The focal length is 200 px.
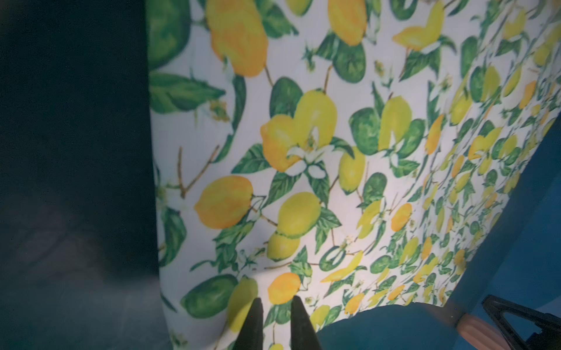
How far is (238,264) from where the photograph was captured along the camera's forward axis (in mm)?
96

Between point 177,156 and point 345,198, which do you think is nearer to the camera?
point 177,156

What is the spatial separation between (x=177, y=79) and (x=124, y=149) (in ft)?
0.108

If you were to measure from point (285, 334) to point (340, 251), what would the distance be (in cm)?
6.3

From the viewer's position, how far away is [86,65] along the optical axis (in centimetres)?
6.1

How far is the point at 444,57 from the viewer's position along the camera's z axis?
0.114m

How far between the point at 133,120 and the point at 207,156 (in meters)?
0.029

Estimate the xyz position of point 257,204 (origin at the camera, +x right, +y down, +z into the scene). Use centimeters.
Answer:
(-0.9, 0.9, 9.0)

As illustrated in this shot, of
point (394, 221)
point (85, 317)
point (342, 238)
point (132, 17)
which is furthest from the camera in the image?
point (394, 221)

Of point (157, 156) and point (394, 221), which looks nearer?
point (157, 156)

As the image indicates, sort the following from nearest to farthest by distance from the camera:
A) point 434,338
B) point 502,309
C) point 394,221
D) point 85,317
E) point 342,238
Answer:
point 85,317 < point 342,238 < point 394,221 < point 502,309 < point 434,338

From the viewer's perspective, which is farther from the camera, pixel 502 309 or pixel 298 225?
pixel 502 309

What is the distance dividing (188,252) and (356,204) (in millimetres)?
96

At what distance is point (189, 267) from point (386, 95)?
12.2 centimetres

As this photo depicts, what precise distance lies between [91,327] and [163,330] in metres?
0.031

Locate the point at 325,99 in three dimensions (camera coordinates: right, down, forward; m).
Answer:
(0.021, -0.035, 0.086)

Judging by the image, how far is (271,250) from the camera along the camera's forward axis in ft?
0.341

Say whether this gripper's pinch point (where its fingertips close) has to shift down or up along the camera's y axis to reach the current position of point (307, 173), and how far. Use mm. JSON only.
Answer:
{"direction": "up", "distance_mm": 56}

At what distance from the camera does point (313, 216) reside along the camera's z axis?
0.358 feet

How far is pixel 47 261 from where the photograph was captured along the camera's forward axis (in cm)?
7.2

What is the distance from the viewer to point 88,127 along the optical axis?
2.59 inches

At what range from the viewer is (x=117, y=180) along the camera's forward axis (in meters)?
0.074

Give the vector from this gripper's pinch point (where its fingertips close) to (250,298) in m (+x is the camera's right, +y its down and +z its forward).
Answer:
(-0.014, 0.007, 0.012)

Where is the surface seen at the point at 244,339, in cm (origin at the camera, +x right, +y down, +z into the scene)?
(-1.1, 4.9, 6.7)

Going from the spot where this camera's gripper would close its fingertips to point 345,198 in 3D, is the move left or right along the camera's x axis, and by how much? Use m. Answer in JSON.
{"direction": "right", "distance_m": 0.041}

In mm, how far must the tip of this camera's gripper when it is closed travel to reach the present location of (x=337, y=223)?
54

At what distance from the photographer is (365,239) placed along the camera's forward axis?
14.0 cm
